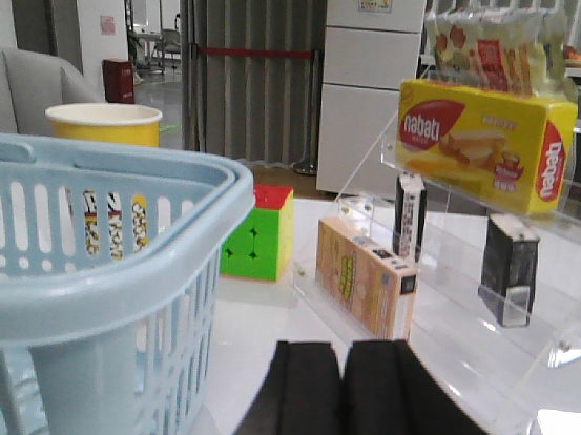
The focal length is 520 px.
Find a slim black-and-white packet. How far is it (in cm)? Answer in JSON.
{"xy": [409, 215], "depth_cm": 49.6}
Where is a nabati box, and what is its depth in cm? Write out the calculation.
Location: (489, 143)
Edges: (475, 196), (490, 92)
Span in pixels = √((490 - 475)² + (196 - 92)²) = 105 px
Physical span ≈ 9.4 cm
Depth = focal length × physical span / span in pixels = 520 × 9.4 / 105 = 46.6 cm
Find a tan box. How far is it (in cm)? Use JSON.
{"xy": [366, 275], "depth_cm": 50.3}
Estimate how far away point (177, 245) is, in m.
0.23
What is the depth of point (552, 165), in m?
0.43
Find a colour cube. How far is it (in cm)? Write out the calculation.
Location: (257, 233)
Edges: (254, 280), (266, 184)
Span in pixels = √((266 - 254)² + (280 - 184)²) = 97 px
Physical span ≈ 12.2 cm
Depth = focal length × physical span / span in pixels = 520 × 12.2 / 97 = 65.4 cm
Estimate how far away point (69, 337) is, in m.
0.19
